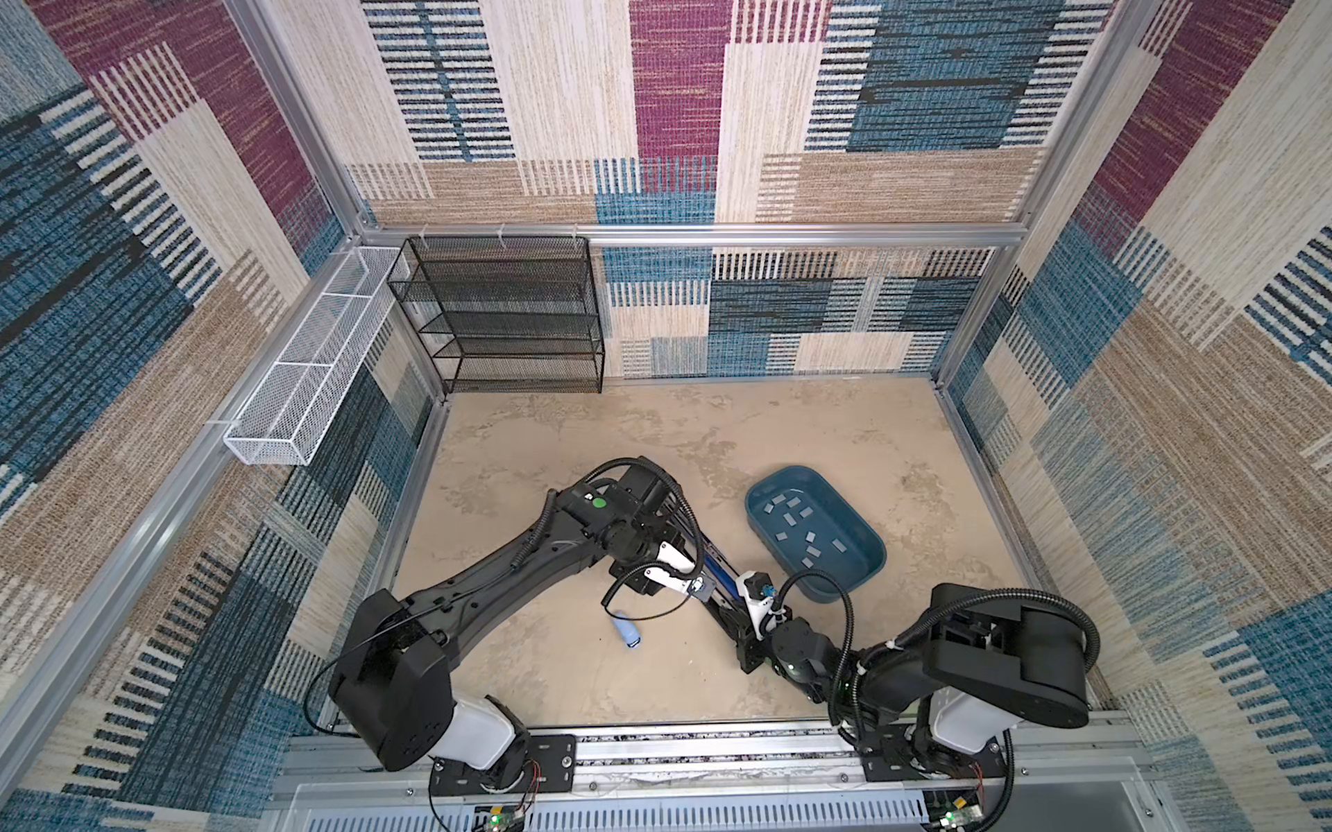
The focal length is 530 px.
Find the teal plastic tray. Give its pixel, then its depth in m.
(809, 523), 0.993 m
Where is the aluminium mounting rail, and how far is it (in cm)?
(679, 776), 74.1 cm
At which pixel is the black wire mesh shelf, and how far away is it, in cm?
(496, 314), 112.3 cm
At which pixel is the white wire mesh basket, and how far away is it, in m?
(277, 423), 0.712 m
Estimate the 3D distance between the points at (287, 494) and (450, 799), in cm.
49.5
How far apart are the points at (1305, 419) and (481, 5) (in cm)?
108.4
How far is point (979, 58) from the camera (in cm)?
77.2
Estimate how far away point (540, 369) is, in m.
1.238
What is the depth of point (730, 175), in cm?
90.0
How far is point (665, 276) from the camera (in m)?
1.073
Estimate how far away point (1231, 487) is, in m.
0.624
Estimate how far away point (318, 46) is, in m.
0.743
